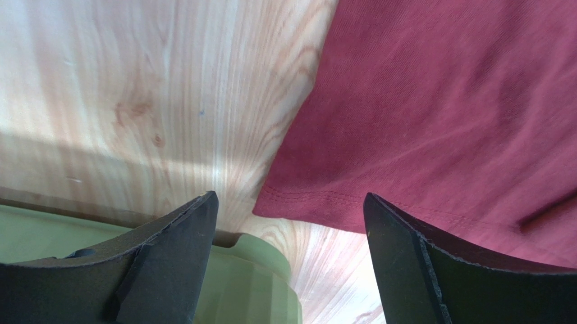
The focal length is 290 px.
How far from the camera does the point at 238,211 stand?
195 mm

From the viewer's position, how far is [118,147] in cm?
16.5

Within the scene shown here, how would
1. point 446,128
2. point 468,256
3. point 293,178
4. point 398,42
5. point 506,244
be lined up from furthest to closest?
point 506,244, point 293,178, point 446,128, point 398,42, point 468,256

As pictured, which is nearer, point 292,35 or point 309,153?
point 292,35

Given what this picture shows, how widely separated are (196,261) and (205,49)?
0.090 m

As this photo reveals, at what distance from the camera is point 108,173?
0.587ft

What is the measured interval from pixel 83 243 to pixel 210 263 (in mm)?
72

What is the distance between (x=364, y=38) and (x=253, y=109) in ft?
0.198

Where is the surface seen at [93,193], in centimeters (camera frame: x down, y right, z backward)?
(1.9, -13.1, -19.1)

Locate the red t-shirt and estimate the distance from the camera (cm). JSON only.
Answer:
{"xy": [447, 108], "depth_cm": 13.9}

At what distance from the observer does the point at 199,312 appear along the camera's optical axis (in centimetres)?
15.2

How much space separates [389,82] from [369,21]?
1.14 inches

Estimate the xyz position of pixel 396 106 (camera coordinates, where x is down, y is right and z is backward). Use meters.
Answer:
(-0.028, 0.050, -0.140)

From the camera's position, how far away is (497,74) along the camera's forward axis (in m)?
0.127

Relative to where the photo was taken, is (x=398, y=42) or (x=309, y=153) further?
(x=309, y=153)

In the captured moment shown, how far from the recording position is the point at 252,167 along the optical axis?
0.170 metres

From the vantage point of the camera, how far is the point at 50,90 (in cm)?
14.3

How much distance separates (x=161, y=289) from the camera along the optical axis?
0.281 feet
